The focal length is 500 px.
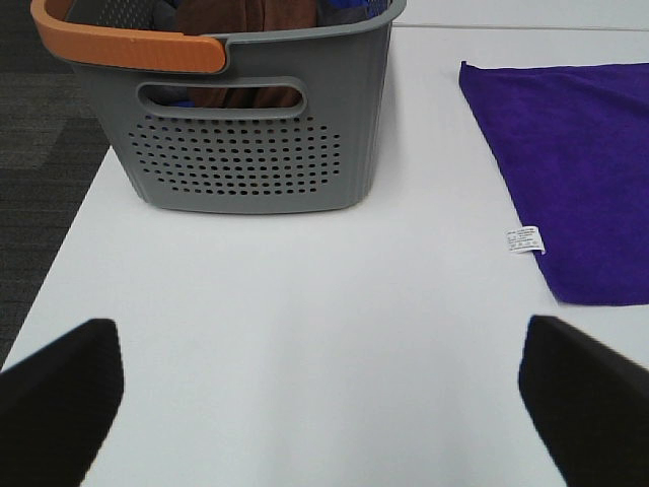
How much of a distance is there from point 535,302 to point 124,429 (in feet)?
1.06

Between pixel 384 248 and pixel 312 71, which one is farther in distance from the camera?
pixel 384 248

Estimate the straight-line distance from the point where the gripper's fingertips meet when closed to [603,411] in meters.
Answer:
0.06

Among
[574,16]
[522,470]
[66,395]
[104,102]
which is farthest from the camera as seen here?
[574,16]

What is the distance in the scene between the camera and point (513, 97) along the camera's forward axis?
57.9 cm

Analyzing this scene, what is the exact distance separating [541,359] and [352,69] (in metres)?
0.27

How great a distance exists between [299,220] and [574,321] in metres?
0.24

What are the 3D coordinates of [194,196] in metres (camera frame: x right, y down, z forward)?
(-0.114, -0.022, 0.446)

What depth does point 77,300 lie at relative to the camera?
413 millimetres

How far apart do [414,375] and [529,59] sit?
0.45m

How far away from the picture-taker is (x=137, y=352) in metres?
0.38

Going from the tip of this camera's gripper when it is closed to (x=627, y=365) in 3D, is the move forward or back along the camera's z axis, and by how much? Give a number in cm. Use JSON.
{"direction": "back", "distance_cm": 2.7}

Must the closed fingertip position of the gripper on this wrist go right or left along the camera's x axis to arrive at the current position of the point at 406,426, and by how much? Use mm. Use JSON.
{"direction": "right", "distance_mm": 57}

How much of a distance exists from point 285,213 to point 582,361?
1.257ft

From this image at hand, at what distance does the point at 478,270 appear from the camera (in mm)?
428

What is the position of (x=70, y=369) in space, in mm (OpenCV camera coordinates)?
(-49, 29, 97)

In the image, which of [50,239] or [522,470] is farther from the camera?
[50,239]

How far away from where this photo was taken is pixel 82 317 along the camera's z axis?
1.324 feet

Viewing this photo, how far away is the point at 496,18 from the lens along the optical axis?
2.276ft

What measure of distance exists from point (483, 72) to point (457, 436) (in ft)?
1.42

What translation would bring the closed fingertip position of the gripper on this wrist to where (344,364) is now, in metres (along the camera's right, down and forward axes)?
(0.016, 0.076, 0.254)

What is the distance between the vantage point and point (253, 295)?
1.358 ft

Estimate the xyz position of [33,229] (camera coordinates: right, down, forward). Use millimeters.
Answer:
(-787, 23, 1378)

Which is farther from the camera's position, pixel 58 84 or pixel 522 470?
pixel 58 84

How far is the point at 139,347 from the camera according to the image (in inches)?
15.20

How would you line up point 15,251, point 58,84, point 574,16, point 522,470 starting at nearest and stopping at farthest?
point 522,470 → point 574,16 → point 15,251 → point 58,84

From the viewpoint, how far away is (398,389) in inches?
14.27
